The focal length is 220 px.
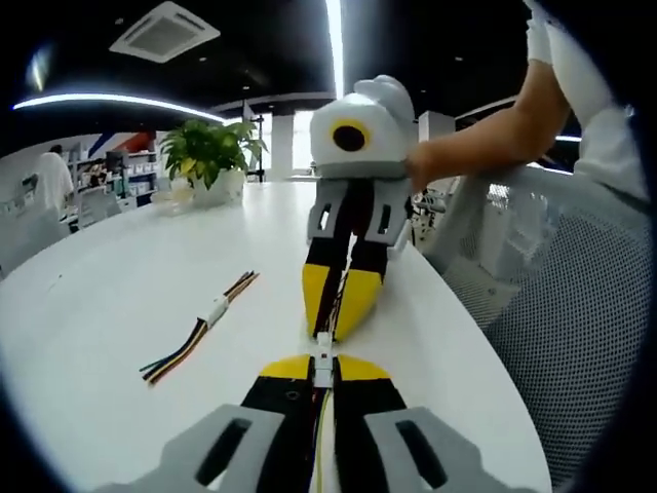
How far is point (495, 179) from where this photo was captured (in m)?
0.21

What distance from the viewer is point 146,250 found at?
0.28 meters

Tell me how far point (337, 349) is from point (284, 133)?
585.4 centimetres

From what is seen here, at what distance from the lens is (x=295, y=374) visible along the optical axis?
8.0 centimetres

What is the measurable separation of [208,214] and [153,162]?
5800 millimetres

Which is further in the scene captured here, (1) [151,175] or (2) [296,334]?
(1) [151,175]

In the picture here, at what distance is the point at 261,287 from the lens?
8.12 inches

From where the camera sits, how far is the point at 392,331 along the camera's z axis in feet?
0.50

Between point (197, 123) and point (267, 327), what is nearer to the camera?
point (267, 327)

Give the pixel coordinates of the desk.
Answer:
[123, 298]

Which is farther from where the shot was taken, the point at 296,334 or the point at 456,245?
the point at 456,245

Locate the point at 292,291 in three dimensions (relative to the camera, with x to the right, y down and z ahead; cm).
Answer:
(-3.2, 3.4, 20.4)

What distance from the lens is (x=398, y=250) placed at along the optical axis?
14.3 centimetres

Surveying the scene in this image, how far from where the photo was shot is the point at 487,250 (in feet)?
0.69

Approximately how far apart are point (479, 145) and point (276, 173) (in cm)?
561.5

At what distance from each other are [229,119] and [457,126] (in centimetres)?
587.5

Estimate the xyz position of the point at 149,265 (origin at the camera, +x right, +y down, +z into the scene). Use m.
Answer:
(-0.248, 0.014, 0.232)

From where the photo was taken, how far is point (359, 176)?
17.3cm
